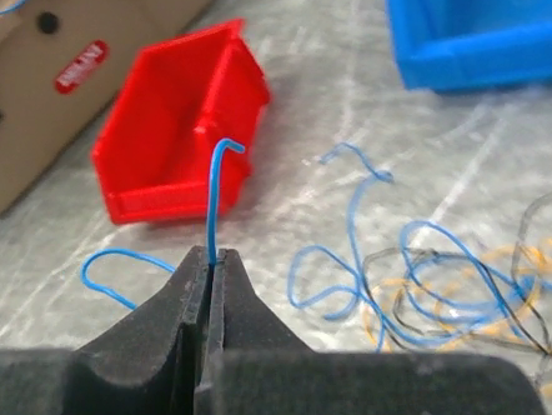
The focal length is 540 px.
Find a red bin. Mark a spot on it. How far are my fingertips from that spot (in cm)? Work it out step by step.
Where the fingertips would meet: at (213, 259), depth: about 14.9 cm
Red bin: at (164, 168), depth: about 53.9 cm
Ahead = object depth - fingertip depth = 53.9 - 14.9 = 39.0 cm
Right of the fingertips: about -6.4 cm
Down from the fingertips: about -4.2 cm
Total distance = sqrt(ahead^2 + right^2 + down^2) = sqrt(39.0^2 + (-6.4)^2 + (-4.2)^2) = 39.7 cm
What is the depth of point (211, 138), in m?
0.423
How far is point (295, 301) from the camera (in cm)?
37.7
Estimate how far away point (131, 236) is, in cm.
50.5
